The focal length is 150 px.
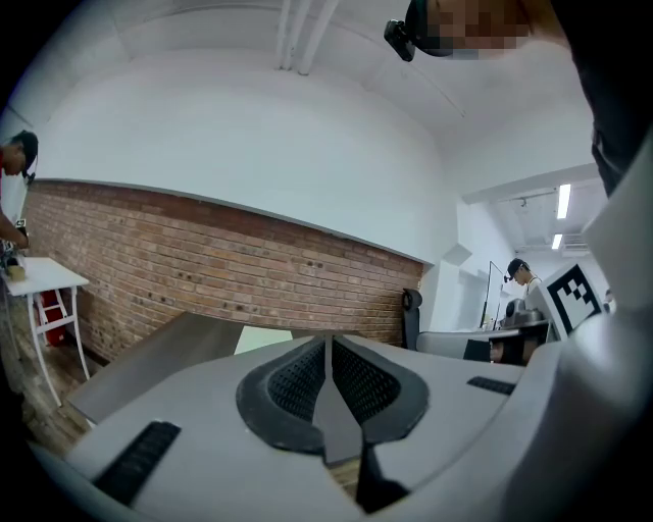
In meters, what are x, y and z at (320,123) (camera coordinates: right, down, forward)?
(-0.046, -0.989, 0.901)

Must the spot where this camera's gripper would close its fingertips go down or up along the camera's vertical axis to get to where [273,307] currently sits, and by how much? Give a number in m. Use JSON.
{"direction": "down", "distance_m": 0.246}

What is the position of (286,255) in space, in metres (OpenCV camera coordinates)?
(-0.259, -0.029, 0.953)

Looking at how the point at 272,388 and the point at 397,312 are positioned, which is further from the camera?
the point at 397,312

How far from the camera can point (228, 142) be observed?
0.687 m

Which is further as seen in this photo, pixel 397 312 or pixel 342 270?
pixel 397 312

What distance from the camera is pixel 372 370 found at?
0.064 m

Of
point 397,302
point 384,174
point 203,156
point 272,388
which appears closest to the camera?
point 272,388

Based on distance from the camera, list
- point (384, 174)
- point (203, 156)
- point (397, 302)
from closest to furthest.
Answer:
point (203, 156) < point (384, 174) < point (397, 302)

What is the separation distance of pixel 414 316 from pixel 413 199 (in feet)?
3.311

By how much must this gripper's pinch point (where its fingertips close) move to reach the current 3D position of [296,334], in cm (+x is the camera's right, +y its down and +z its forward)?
(-19.5, 40.4, 76.2)

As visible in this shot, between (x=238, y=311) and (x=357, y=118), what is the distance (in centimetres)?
172.5

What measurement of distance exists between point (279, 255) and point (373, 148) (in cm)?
112.0

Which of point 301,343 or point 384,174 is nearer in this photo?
point 301,343

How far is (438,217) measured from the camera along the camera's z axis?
133.3 centimetres

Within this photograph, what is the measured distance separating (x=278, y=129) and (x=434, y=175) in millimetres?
1590

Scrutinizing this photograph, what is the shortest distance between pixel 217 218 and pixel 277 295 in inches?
23.56

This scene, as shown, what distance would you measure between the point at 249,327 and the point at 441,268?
157.4 centimetres

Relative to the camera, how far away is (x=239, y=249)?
850 mm

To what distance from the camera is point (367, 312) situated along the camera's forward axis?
1159mm

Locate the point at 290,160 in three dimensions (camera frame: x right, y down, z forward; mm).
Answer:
(-224, -603, 825)

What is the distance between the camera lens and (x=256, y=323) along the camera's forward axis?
34.25 inches

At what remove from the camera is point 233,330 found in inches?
28.11

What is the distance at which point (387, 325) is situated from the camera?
1.230m

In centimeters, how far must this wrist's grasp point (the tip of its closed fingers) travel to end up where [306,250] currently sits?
91.0

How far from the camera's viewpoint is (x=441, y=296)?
123.1cm

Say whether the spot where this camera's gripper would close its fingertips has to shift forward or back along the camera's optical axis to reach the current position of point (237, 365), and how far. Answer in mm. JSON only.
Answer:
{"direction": "back", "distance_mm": 51}
